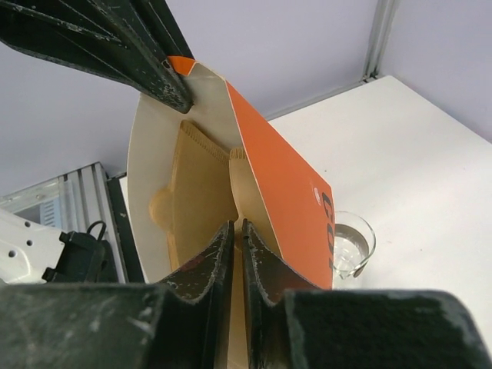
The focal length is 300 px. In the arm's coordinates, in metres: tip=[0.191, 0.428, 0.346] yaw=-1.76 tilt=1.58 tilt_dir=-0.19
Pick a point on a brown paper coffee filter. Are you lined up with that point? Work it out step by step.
Brown paper coffee filter: at (195, 204)
Spot straight below the gripper: (238, 227)
Gap right in the picture ≈ -0.023 m
Gap up in the picture ≈ 0.015 m
Picture right, in the arm's axes = (cos(yaw), sin(yaw)) = (cos(-1.76), sin(-1.76)) = (-0.188, -0.982)
Picture up, in the arm's axes = (-sin(yaw), cos(yaw)) = (0.982, -0.188)
Move = gap right × picture right + gap up × picture up = -0.023 × (-0.188, -0.982) + 0.015 × (0.982, -0.188) = (0.019, 0.020) m
Goal = tip + move = (0.191, 0.428) + (0.019, 0.020) = (0.210, 0.448) m
Distance to move = √(0.019² + 0.020²) = 0.028 m
Lined up (within 0.02 m)? 0.028 ≥ 0.02, so no
